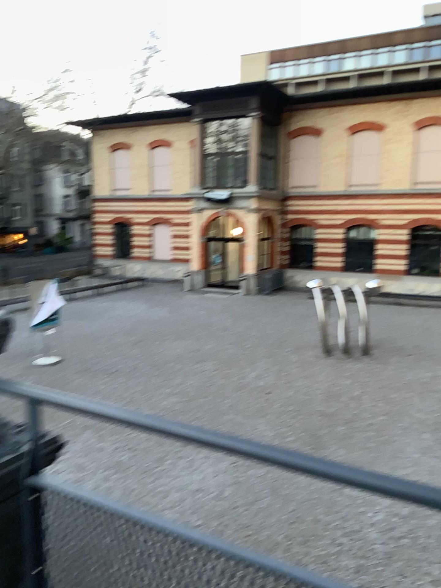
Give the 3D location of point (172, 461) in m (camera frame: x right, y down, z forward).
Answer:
(-0.10, 0.36, 1.01)

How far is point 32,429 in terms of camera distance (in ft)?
4.51

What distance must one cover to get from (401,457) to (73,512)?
72 cm

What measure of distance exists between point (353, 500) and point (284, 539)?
0.17 metres

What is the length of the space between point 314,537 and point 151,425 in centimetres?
36

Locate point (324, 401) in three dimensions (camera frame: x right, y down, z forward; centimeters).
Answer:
(21, 23, 99)

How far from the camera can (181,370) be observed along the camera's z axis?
46.8 inches

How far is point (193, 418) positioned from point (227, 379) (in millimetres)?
192

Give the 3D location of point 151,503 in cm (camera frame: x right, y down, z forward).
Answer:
(-15, 47, 105)

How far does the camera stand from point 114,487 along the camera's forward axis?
3.66 feet

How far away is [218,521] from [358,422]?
348 millimetres

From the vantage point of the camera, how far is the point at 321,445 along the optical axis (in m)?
0.84

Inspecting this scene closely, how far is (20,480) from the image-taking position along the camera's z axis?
1.31 metres

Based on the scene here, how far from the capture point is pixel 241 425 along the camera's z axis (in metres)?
0.93

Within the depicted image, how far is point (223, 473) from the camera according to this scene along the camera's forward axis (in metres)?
0.96

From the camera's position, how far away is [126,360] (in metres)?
1.29

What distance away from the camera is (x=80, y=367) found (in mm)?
1241
